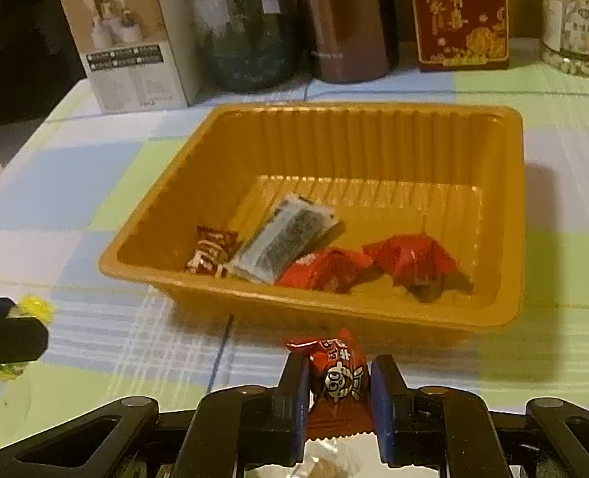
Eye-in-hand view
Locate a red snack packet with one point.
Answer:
(336, 374)
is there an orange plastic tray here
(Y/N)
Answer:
Y
